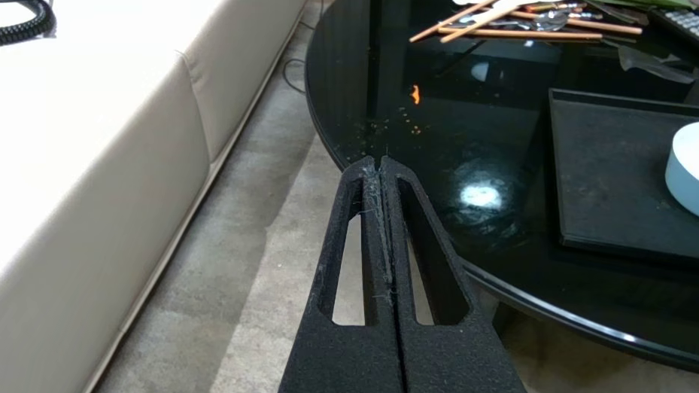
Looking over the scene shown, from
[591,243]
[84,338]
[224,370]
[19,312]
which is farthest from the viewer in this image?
[224,370]

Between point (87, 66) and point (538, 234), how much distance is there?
691mm

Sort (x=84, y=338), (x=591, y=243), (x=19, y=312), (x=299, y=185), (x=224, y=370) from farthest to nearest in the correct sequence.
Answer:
1. (x=299, y=185)
2. (x=224, y=370)
3. (x=84, y=338)
4. (x=19, y=312)
5. (x=591, y=243)

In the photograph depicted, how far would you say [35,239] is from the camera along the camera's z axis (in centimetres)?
53.1

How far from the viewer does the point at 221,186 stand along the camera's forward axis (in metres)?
1.175

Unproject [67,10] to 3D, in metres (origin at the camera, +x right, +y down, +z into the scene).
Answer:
(-0.515, -0.338, 0.880)

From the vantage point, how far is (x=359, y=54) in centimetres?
72.6

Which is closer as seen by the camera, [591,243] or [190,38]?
[591,243]

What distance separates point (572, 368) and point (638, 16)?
0.578 metres

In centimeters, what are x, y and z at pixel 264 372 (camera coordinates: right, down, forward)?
(-14.8, 30.2, 83.9)

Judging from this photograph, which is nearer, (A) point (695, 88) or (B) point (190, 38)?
(A) point (695, 88)

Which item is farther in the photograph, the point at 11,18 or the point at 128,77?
the point at 11,18

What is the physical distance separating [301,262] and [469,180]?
0.547m

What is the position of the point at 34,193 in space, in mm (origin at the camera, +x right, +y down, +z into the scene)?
(-370, -4, 563)

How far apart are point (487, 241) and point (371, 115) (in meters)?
0.230

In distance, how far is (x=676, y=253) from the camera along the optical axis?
1.459ft

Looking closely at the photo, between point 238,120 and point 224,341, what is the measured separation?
0.483 meters

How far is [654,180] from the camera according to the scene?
522 mm

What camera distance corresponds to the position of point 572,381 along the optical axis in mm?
828

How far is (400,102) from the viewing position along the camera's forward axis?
640mm

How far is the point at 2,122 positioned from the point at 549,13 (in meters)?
0.824

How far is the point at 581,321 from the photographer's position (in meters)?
0.413

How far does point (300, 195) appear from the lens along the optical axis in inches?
45.01
